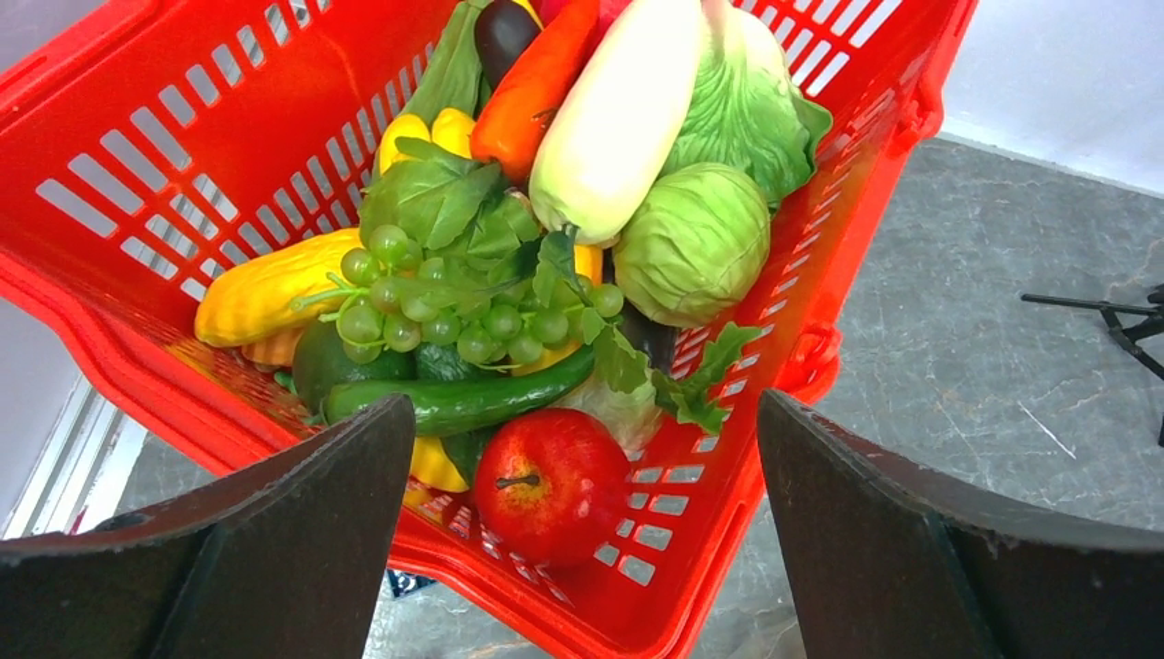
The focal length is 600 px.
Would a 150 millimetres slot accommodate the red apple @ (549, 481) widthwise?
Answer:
yes
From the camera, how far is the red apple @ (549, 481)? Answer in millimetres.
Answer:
273 millimetres
